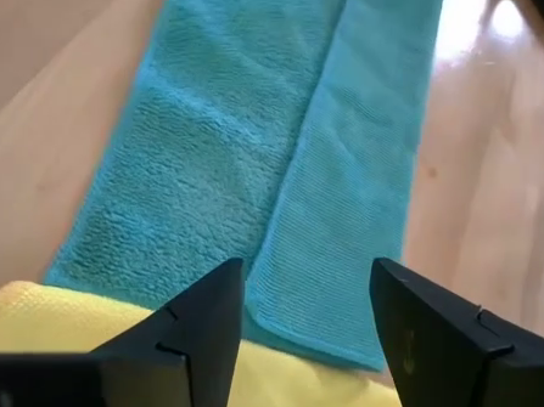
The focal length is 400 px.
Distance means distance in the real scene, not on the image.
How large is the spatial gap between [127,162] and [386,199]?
0.17 metres

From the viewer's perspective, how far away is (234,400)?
18.5 cm

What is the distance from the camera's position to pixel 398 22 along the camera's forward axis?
306mm

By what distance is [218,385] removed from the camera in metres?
0.09

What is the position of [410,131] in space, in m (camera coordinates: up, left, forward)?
(0.053, -0.103, 0.294)

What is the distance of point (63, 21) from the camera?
0.18 metres

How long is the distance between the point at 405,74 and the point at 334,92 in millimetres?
79

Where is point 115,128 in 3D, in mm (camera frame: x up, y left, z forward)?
(35, 73, 183)

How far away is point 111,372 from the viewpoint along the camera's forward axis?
0.128 ft

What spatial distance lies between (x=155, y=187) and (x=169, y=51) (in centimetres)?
7.3

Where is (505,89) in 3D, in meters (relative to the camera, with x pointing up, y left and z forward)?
(0.114, -0.233, 0.394)

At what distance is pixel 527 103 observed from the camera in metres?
0.41

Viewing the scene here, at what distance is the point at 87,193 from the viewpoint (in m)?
0.17

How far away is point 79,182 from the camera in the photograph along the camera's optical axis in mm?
171

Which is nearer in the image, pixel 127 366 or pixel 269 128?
pixel 127 366

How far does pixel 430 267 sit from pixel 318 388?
0.13m

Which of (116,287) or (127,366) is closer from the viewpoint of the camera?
(127,366)

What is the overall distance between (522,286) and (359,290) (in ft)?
0.67

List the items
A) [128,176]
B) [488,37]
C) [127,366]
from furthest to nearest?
[488,37] → [128,176] → [127,366]

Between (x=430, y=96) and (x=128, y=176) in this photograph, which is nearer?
(x=128, y=176)

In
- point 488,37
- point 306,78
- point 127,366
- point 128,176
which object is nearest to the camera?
point 127,366

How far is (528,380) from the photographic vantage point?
49mm

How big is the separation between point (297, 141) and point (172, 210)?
0.09 m
